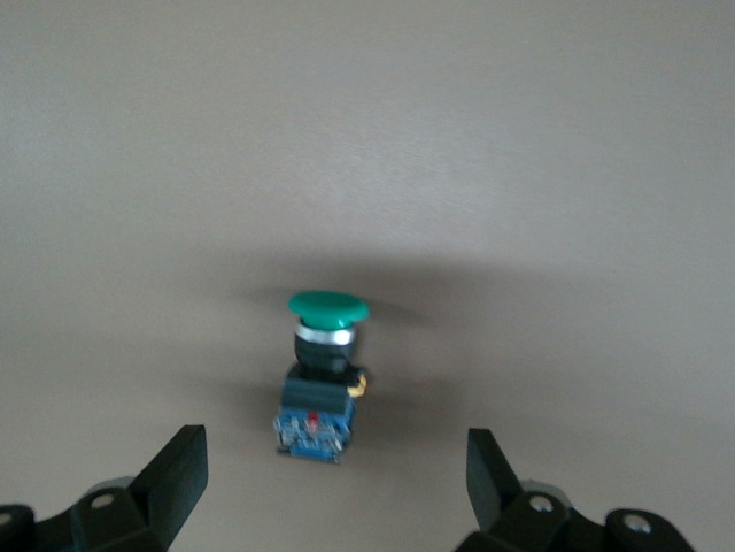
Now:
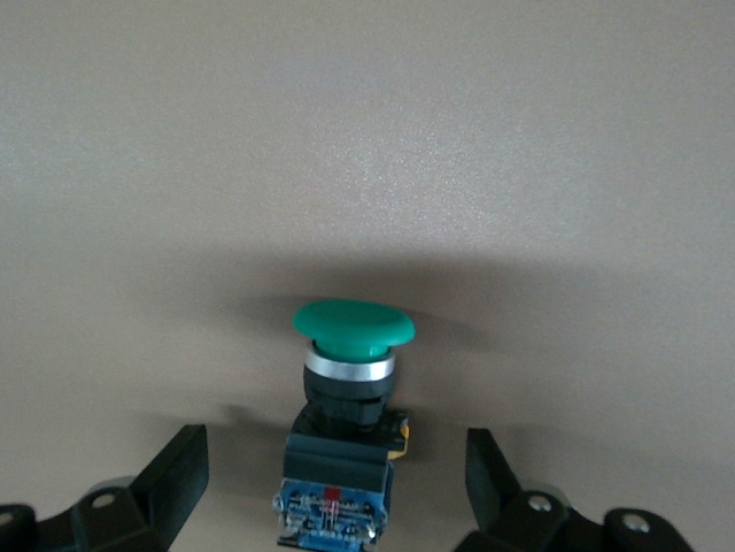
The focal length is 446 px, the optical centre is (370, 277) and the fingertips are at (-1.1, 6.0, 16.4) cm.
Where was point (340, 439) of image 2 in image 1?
[318, 381]
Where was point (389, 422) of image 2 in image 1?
[351, 372]
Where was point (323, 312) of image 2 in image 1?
[308, 299]
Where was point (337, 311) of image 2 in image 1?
[317, 297]
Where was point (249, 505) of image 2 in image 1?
[256, 426]
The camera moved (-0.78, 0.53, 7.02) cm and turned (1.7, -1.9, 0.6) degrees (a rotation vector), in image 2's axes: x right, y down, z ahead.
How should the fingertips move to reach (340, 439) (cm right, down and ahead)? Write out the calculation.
In image 1: (318, 381)
Lens distortion: small
Without the rotation = (318, 381) rotated by (-1.7, 1.9, -0.6) degrees = (334, 395)
Parallax in y = 395 - 439 = -44 px
Pixels from centre = 395 - 277 = 118 px
Depth = (focal length · move down - pixels from centre · move ahead) / parallax = (446 · 0.53 - 118 · 7.02) / (-44) = (236.38 - 828.36) / (-44) = -591.98 / (-44) = 13.5 cm
Right of the camera = (x - centre x) · depth / focal length = (340 - 370) · 13.5 / 446 = -0.9 cm
Down from the camera = (y - centre y) · depth / focal length = (439 - 277) · 13.5 / 446 = 4.9 cm
From the fingertips = (right, down, depth) - fingertips = (-0.9, 4.9, 13.5) - (-1.1, 6.0, 16.4) = (0.2, -1.1, -2.9) cm
Between the fingers? maybe
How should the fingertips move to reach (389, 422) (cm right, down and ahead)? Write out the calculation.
In image 1: (351, 372)
Lens distortion: small
Without the rotation = (351, 372) rotated by (-1.7, 1.9, -0.6) degrees = (367, 386)
Parallax in y = 386 - 422 = -36 px
Pixels from centre = 386 - 277 = 109 px
Depth = (focal length · move down - pixels from centre · move ahead) / parallax = (446 · 0.53 - 109 · 7.02) / (-36) = (236.38 - 765.18) / (-36) = -528.8 / (-36) = 14.7 cm
Right of the camera = (x - centre x) · depth / focal length = (389 - 370) · 14.7 / 446 = 0.6 cm
Down from the camera = (y - centre y) · depth / focal length = (422 - 277) · 14.7 / 446 = 4.8 cm
From the fingertips = (right, down, depth) - fingertips = (0.6, 4.8, 14.7) - (-1.1, 6.0, 16.4) = (1.7, -1.2, -1.7) cm
Between the fingers? maybe
